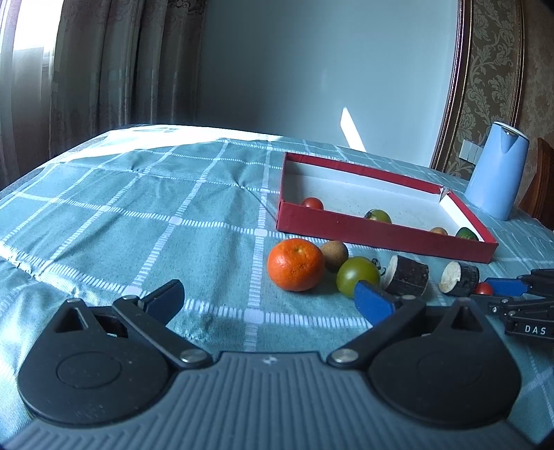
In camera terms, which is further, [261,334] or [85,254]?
[85,254]

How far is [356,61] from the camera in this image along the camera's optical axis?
0.952m

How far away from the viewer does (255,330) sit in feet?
0.515

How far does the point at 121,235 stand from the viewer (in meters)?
0.215

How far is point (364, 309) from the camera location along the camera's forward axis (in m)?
0.120

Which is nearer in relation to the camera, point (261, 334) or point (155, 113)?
point (261, 334)

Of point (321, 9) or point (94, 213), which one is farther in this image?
point (321, 9)

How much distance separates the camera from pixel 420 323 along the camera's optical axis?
80 mm

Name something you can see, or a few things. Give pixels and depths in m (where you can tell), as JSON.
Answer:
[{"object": "kiwi", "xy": [334, 255], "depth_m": 0.214}, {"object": "green tomato", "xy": [357, 275]}, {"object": "blue kettle", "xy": [497, 171]}, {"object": "teal checked cloth", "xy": [156, 214], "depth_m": 0.255}, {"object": "red tray", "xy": [381, 232], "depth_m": 0.251}]

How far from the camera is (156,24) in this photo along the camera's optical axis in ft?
2.351

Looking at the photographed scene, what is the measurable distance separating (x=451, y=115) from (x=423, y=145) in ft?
0.698

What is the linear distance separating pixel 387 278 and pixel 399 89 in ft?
3.555

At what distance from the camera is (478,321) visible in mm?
63

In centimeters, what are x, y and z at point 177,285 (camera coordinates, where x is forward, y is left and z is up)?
(12.4, 4.7, -3.4)

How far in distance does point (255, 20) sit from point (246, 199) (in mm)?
1141

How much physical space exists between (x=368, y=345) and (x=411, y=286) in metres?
0.155

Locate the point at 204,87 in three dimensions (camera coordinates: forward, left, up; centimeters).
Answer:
(118.6, 33.6, 68.1)

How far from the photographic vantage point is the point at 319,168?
41.1cm
